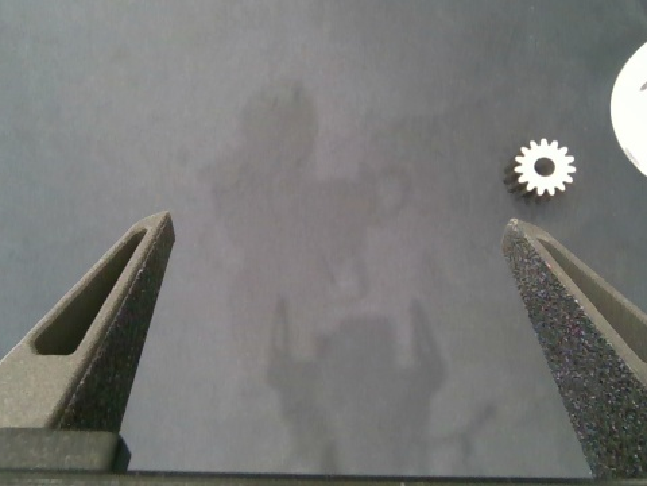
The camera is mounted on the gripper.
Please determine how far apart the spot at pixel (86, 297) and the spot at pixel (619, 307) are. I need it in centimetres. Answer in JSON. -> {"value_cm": 11.1}
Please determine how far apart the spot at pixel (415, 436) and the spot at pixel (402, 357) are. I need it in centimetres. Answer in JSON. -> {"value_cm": 5.9}
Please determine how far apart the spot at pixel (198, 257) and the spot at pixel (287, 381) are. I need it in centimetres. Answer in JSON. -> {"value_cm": 12.3}
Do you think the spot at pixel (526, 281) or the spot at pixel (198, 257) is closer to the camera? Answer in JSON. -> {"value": "spot at pixel (526, 281)"}
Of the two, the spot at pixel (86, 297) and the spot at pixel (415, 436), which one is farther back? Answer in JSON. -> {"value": "spot at pixel (415, 436)"}
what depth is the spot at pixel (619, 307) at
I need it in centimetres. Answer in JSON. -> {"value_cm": 9.4}
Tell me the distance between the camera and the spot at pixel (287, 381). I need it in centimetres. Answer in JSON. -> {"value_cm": 34.2}
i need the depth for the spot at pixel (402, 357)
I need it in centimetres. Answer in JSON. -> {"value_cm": 34.0}
